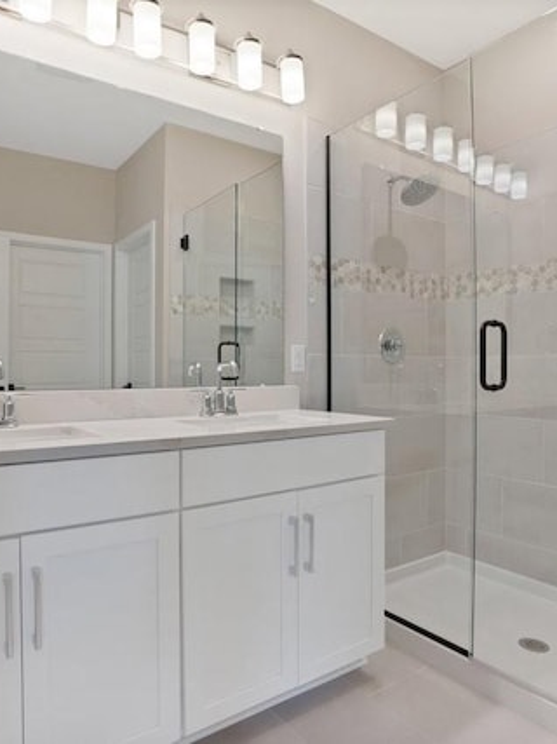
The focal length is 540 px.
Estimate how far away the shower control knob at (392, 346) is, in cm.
248.6
